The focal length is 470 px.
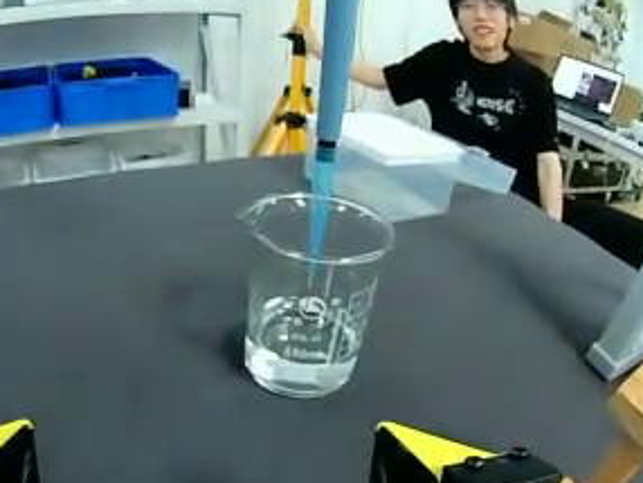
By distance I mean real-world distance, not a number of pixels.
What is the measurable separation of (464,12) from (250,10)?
0.792 m

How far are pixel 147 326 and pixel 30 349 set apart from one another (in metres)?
0.068

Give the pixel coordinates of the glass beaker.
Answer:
(311, 293)

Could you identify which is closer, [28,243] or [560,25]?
[28,243]

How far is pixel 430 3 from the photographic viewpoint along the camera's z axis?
257.0 centimetres

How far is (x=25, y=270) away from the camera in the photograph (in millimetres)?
276

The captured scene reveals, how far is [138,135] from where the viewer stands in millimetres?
1875

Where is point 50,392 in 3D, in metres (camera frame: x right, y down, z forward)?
(-0.127, 0.073, 0.192)

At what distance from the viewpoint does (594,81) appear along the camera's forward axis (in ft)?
5.836

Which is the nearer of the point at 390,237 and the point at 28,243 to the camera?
the point at 390,237

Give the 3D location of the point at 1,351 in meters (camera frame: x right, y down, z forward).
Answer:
(-0.169, 0.059, 0.207)

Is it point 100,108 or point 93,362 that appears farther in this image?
point 100,108

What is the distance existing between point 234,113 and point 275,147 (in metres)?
0.238

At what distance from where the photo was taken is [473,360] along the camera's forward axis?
26.6 centimetres

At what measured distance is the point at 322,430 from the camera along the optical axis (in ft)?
0.678

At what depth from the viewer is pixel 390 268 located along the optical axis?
0.347 metres

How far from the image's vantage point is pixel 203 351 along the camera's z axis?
0.240 meters

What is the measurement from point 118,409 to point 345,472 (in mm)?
107
